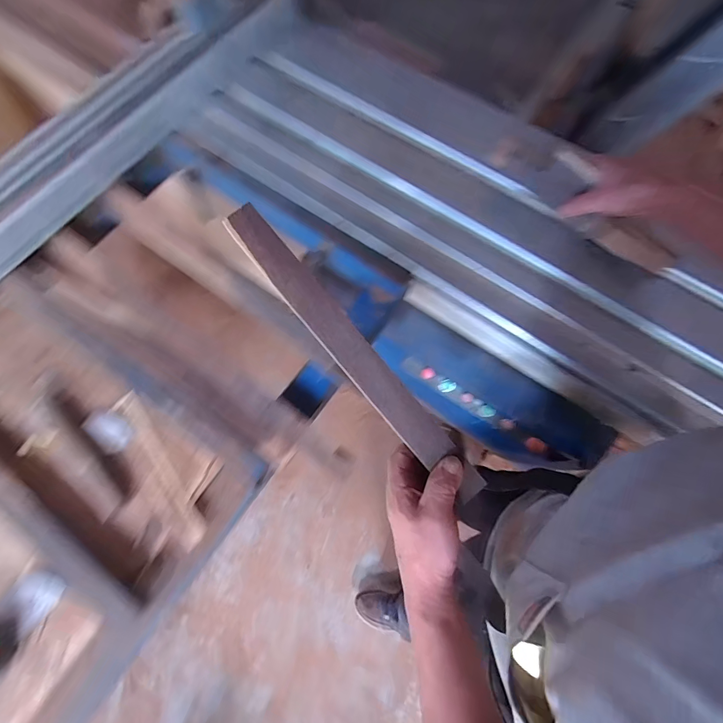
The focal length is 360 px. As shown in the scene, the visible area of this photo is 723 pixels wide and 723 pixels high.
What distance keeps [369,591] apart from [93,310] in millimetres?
1088

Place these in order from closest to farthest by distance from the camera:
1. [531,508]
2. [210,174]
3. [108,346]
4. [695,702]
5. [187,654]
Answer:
[695,702] → [531,508] → [108,346] → [210,174] → [187,654]

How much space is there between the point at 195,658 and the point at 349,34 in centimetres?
166.5

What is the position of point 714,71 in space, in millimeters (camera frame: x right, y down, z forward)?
(520, -428, 532)

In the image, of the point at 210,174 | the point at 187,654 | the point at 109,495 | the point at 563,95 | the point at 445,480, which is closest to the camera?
the point at 445,480

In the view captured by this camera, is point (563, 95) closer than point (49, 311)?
No

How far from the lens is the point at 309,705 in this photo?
1.084 m

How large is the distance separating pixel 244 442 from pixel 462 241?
0.452 metres

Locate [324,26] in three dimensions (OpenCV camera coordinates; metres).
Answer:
(-0.073, -0.655, 0.705)

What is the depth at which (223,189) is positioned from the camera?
2.024 ft

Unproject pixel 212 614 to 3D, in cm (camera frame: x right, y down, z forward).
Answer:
(-47.5, 80.3, 114.5)

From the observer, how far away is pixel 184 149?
25.01 inches

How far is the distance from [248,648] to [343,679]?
1.017 feet

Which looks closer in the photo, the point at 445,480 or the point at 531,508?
the point at 445,480

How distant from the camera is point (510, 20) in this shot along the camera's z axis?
834 mm

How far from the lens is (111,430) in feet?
1.664

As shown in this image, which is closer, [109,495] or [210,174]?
[109,495]

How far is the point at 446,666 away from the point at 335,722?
1160mm

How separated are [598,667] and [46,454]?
0.636m

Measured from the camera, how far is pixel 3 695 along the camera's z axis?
1.371 feet

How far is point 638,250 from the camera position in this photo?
527 mm

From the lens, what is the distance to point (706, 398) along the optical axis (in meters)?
0.498

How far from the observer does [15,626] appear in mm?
440
